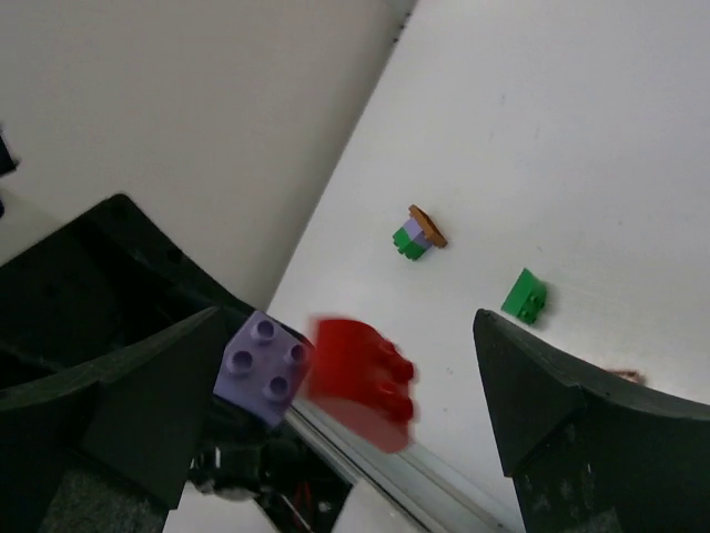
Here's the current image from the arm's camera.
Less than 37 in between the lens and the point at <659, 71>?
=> yep
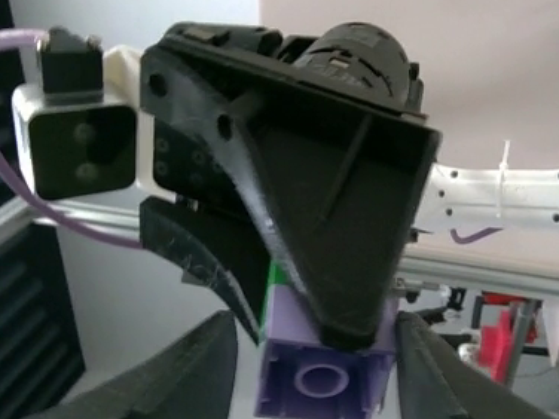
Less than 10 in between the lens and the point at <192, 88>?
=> yep
